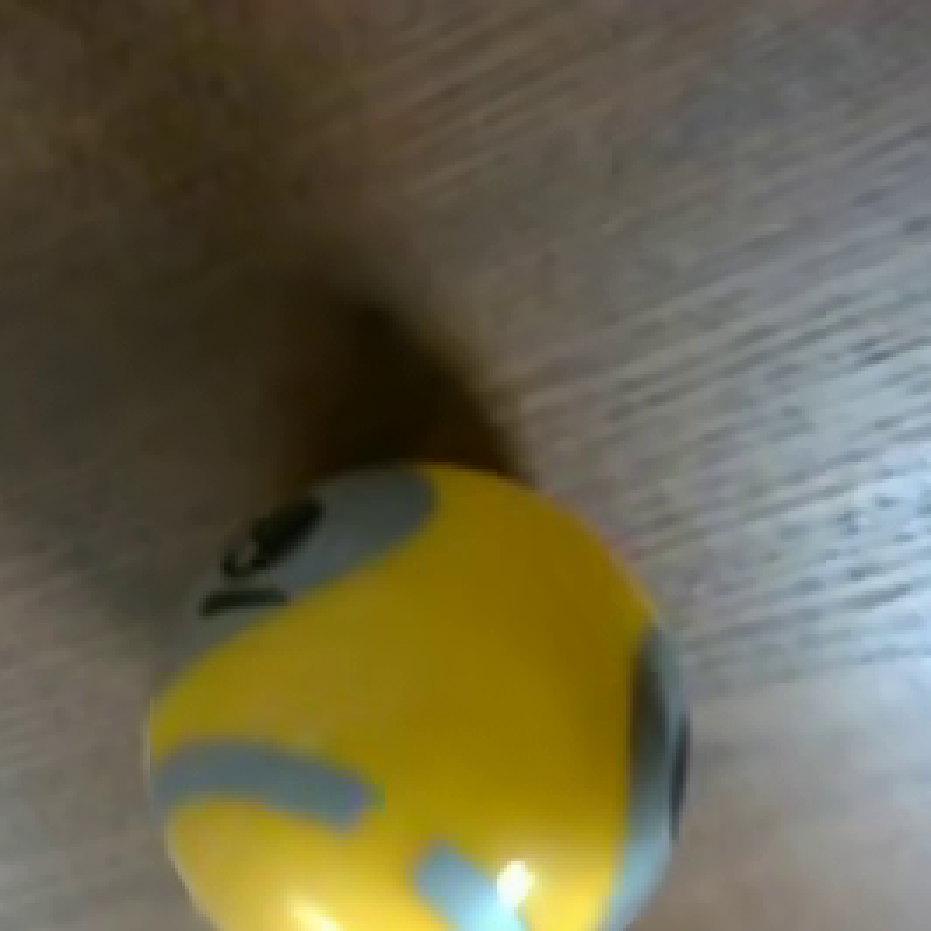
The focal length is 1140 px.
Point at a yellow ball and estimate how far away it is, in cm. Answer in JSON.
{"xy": [407, 733], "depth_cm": 9.9}
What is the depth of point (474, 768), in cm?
9.9
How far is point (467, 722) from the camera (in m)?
0.099
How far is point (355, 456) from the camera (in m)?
0.139
